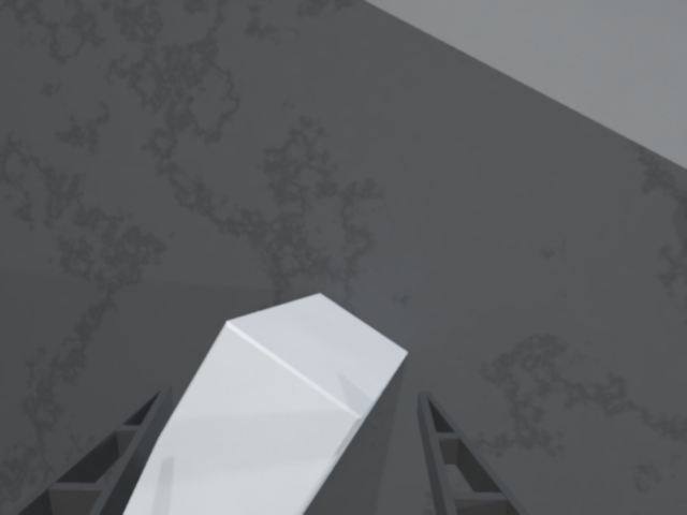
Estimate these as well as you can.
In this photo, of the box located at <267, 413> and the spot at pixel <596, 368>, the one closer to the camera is the box located at <267, 413>.
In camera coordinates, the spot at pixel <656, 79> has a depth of 19.7 cm.
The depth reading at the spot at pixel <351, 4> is 22.2 cm.
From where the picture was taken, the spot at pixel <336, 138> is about 22.4 cm away.
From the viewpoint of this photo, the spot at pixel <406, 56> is 21.7 cm away.
